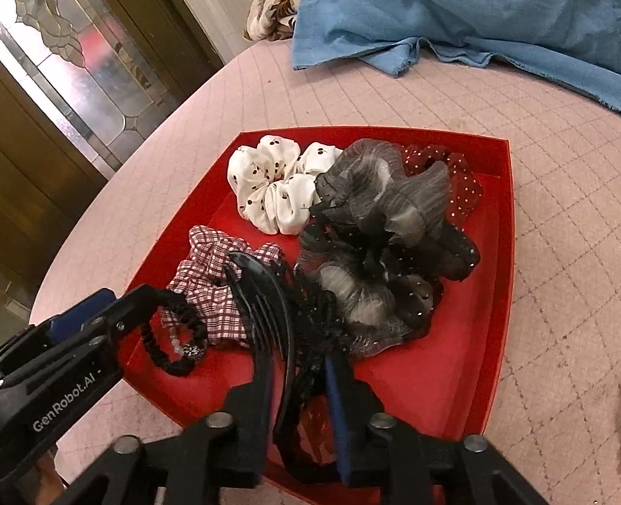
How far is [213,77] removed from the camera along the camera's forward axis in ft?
1.888

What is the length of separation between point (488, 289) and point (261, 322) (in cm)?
12.7

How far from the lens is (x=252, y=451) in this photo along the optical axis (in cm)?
6.5

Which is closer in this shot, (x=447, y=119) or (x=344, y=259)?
(x=344, y=259)

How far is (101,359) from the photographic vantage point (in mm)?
90

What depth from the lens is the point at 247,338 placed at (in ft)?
0.516

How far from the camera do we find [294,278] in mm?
158

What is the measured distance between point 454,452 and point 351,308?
8.9 centimetres

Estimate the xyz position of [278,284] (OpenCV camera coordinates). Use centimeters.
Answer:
(-1.5, 1.5, 14.5)

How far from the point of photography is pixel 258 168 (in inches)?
8.71

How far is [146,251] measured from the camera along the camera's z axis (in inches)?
11.15

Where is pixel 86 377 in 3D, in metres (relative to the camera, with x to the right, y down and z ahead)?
(-0.081, 0.043, 0.082)

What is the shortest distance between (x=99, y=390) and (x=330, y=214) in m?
0.130

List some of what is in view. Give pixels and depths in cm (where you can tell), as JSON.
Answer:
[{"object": "pink quilted counter", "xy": [577, 235]}, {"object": "red tray", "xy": [507, 256], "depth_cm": 13.5}, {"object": "blue cloth", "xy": [502, 0]}]

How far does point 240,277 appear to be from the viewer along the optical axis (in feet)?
0.538

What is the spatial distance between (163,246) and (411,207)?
7.44 inches

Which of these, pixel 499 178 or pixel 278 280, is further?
pixel 499 178

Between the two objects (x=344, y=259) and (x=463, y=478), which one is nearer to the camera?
(x=463, y=478)
